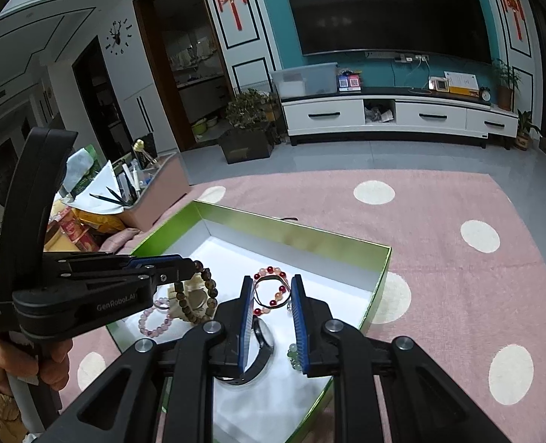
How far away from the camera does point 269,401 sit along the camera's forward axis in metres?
0.16

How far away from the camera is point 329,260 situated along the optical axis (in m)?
0.23

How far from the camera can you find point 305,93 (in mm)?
1510

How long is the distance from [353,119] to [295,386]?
66.89 inches

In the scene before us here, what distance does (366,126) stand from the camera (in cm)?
150.5

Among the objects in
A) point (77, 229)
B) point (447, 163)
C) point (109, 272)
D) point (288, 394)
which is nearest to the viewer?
point (109, 272)

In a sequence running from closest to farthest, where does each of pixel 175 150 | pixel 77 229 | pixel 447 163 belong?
1. pixel 77 229
2. pixel 447 163
3. pixel 175 150

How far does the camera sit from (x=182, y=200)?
0.51 metres

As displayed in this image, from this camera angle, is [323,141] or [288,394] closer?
[288,394]

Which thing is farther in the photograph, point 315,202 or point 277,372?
point 315,202

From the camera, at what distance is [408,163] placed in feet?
4.13

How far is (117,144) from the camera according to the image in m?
3.20

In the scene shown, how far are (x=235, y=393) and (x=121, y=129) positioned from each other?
14.575 feet

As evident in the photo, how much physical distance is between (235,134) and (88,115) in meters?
3.00

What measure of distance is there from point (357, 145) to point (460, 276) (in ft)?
5.15

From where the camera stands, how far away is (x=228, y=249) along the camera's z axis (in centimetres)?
33.4

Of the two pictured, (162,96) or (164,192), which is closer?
(164,192)

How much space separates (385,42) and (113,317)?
2040mm

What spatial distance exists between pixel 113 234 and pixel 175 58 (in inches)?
162.14

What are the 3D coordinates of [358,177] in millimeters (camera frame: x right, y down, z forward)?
(157, -81, 400)

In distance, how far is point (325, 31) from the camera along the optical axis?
4.282ft

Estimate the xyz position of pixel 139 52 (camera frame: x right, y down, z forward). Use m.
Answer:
(-1.504, -1.914, 1.753)

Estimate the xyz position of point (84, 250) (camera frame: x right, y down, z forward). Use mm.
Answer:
(-426, 65, 393)
